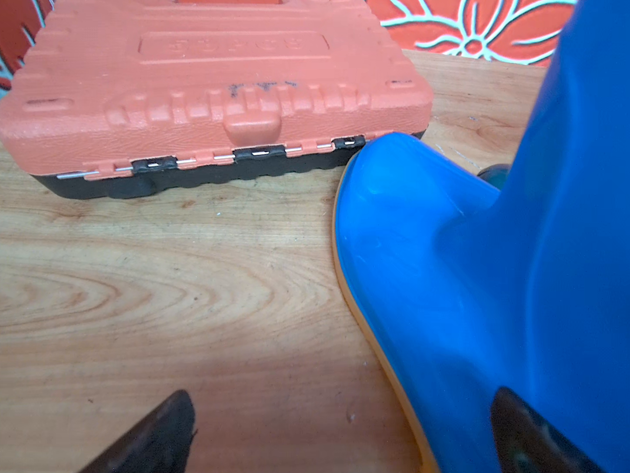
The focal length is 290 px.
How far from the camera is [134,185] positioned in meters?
0.211

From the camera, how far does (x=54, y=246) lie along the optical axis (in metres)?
0.207

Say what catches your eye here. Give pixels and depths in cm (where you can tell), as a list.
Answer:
- blue boot (548, 256)
- orange tool case (210, 98): 19.5 cm

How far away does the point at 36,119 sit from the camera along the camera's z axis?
0.581 feet

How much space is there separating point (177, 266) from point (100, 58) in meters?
0.141

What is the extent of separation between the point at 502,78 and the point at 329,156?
31.5 cm

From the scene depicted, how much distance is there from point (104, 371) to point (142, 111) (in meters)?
0.143

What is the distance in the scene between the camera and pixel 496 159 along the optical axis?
0.293 metres

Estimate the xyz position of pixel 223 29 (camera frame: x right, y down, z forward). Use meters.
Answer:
(-0.072, -0.155, 0.241)

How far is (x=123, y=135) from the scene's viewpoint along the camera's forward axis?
0.185 metres

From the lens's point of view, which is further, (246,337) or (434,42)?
(434,42)

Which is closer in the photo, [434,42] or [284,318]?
[284,318]

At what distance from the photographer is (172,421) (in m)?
0.088

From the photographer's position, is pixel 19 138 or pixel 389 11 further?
pixel 389 11

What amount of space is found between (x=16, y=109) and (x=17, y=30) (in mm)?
247

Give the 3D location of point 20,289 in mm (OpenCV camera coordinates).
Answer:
(-178, 30, 193)

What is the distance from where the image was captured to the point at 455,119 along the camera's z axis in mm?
324

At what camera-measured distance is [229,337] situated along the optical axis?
182 mm
